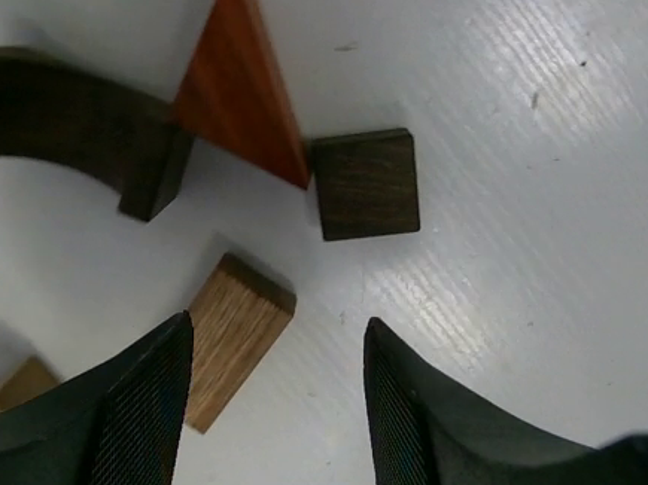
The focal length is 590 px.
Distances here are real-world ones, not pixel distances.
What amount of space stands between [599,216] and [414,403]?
128 millimetres

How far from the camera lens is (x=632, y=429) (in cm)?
21.4

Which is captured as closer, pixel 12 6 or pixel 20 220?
pixel 12 6

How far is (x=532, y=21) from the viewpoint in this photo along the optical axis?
17.1cm

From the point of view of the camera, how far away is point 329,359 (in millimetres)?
208

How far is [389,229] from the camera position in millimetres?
177

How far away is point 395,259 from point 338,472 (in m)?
0.091

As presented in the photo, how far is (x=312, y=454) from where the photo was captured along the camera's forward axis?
0.222m

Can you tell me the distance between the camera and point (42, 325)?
0.208 m

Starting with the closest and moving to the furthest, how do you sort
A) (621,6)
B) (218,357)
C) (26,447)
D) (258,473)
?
(26,447), (621,6), (218,357), (258,473)

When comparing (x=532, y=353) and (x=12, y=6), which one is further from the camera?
(x=532, y=353)

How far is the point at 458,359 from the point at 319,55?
0.370ft

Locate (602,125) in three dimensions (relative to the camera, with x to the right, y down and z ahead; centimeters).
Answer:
(8.4, -3.5, 18.0)

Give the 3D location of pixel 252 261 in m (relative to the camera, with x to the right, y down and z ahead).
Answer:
(-0.024, 0.006, 0.197)

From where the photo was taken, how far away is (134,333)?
0.681 feet

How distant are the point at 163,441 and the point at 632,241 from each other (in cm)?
15.7

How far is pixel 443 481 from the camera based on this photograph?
6.7 cm

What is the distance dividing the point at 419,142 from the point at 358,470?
0.128 metres

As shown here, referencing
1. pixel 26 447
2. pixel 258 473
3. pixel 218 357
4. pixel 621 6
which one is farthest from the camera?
pixel 258 473

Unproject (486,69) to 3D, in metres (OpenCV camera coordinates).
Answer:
(0.048, -0.051, 0.175)

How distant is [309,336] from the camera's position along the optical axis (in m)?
0.206

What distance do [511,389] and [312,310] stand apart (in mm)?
78

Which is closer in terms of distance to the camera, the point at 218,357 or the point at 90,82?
the point at 90,82
